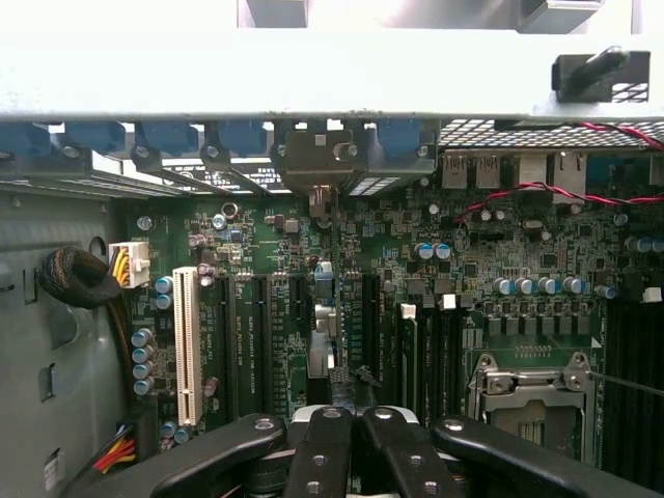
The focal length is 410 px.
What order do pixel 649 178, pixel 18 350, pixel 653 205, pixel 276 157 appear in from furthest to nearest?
pixel 653 205
pixel 649 178
pixel 18 350
pixel 276 157

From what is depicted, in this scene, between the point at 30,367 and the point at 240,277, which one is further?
the point at 240,277

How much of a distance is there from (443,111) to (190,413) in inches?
8.17

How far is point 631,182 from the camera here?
231mm

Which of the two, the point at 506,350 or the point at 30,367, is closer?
the point at 30,367

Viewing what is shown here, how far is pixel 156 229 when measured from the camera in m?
0.23

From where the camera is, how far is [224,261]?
22.9 centimetres

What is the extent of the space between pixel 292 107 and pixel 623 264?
9.45 inches

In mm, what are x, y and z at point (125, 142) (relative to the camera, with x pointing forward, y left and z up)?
(113, 58, 31)

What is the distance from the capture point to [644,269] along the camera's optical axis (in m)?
0.24

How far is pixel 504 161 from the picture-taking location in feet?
0.70

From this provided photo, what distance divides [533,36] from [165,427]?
0.803ft

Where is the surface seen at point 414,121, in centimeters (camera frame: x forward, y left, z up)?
(10.4, -2.1, 3.4)

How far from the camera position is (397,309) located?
23.2 centimetres

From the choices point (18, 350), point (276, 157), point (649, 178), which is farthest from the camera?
point (649, 178)

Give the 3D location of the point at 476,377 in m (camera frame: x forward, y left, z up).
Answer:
(0.236, -0.084, -0.071)

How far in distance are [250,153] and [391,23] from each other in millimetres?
174

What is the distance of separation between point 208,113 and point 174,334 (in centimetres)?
18.1

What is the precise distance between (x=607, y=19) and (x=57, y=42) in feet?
0.98

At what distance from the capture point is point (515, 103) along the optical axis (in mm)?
79

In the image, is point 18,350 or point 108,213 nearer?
point 18,350

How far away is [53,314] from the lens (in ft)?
0.58

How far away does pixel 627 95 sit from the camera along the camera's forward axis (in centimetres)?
8.1
